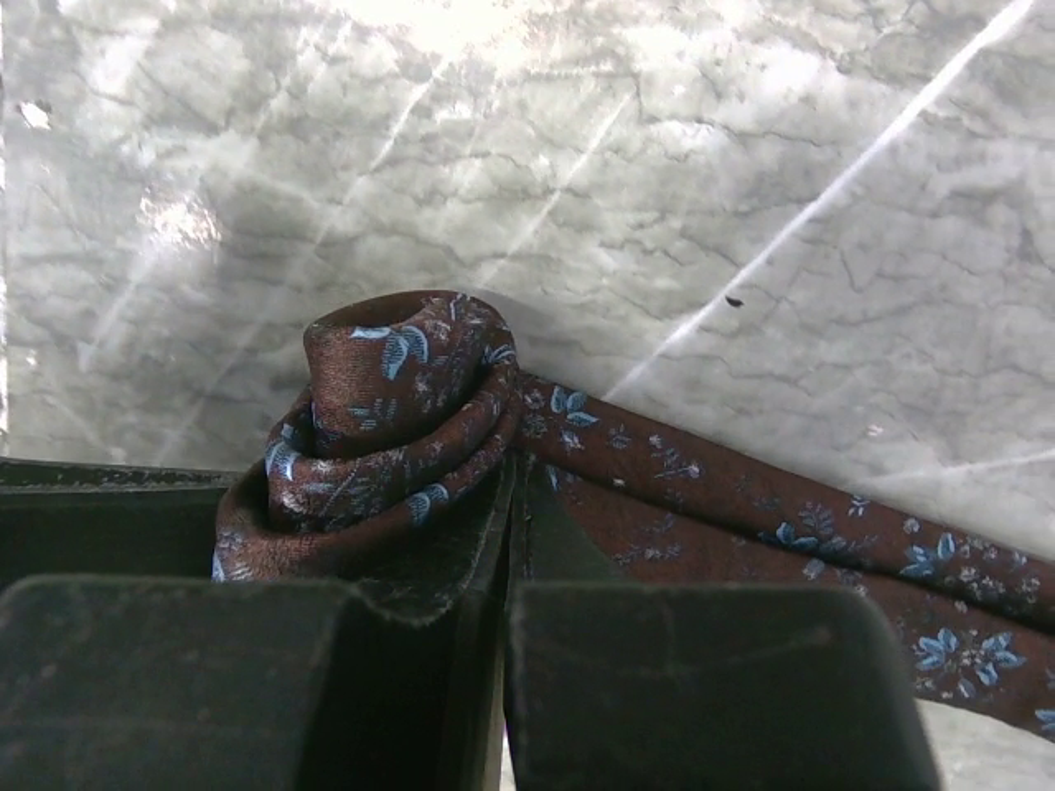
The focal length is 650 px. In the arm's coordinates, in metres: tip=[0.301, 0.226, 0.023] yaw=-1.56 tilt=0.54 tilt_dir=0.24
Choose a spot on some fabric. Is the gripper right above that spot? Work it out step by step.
Fabric: pixel (416, 402)
Where the gripper would land: (525, 451)
Offset right in the picture ≈ -0.005 m
Offset up in the picture ≈ 0.036 m
Picture right, in the arm's axes = (cos(yaw), sin(yaw)) = (cos(-1.56), sin(-1.56)) = (0.011, -1.000)
Picture up, in the arm's axes = (-sin(yaw), cos(yaw)) = (1.000, 0.011)
Move = offset right × picture right + offset up × picture up = -0.005 × (0.011, -1.000) + 0.036 × (1.000, 0.011) = (0.036, 0.005) m
New position = tip + move = (0.301, 0.226) + (0.036, 0.005) = (0.337, 0.231) m
Length of the move = √(0.036² + 0.005²) = 0.036 m
Lined up (within 0.02 m)? 0.036 ≥ 0.02, so no
